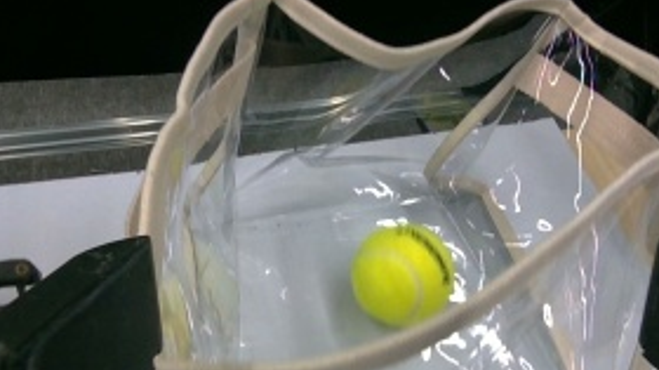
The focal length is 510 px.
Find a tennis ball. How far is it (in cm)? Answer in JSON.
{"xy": [401, 265], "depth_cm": 31.7}
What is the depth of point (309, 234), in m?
0.390
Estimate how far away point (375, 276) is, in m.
0.322
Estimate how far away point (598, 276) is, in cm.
38.9
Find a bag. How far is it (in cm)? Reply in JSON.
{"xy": [504, 135], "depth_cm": 46.7}
